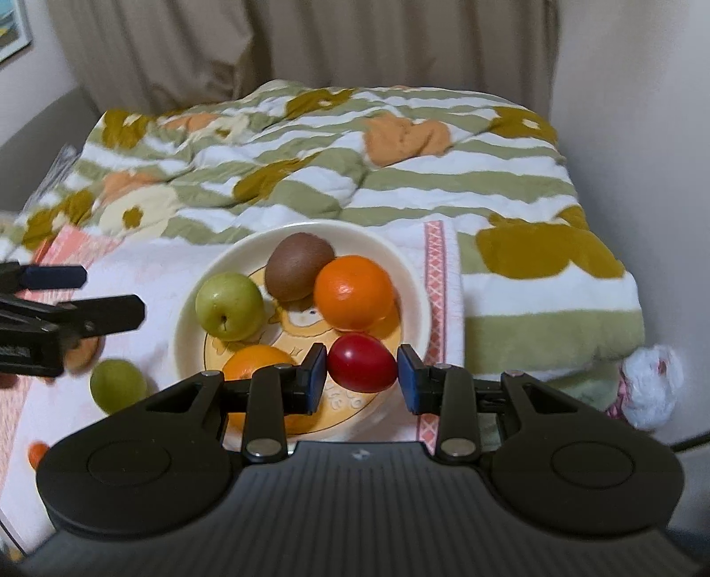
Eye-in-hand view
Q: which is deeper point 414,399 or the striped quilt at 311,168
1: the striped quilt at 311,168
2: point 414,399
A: 1
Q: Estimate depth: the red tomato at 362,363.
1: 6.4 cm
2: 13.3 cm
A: 2
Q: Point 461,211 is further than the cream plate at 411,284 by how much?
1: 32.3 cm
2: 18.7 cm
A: 1
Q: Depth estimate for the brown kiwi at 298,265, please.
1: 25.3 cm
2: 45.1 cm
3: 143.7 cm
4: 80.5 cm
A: 1
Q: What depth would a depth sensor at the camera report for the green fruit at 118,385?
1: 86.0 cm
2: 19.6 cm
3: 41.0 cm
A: 2
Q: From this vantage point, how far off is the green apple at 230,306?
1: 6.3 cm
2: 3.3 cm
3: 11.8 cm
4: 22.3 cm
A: 4
